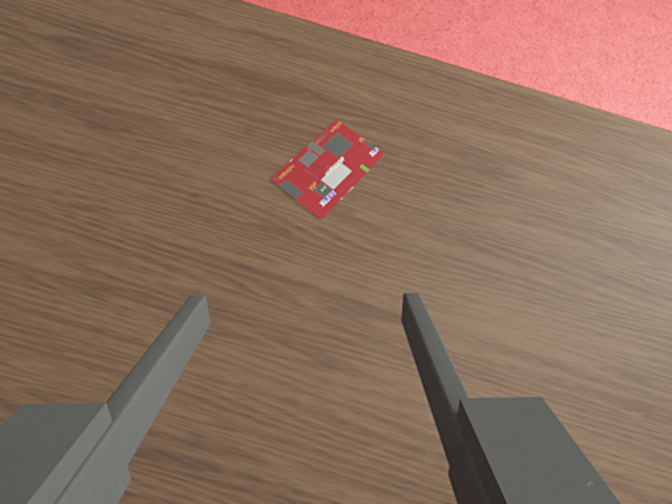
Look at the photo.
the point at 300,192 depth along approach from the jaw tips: 17.3 cm.
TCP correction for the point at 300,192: Left: 1.6 cm, then up: 0.2 cm.
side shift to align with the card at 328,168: Right: 0.5 cm.
